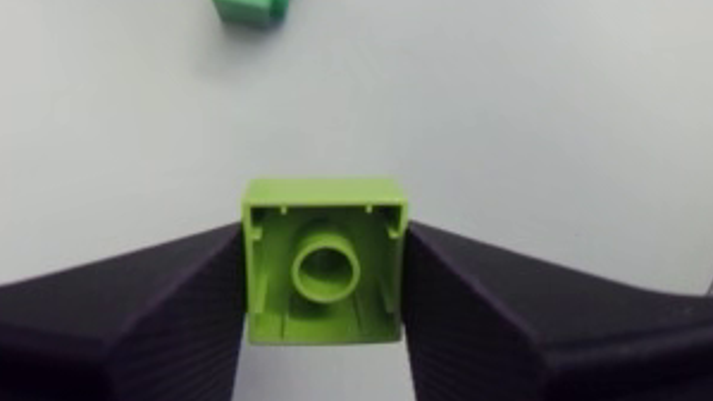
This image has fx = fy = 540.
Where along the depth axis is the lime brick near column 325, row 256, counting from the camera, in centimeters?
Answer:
11.0
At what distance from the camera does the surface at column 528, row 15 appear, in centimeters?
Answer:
19.8
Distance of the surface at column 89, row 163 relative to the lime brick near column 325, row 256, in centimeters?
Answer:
11.7
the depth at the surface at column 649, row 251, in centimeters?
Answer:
21.3
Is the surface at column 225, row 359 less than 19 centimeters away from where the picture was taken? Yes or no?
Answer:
Yes.
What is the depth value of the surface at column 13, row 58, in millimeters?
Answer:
173
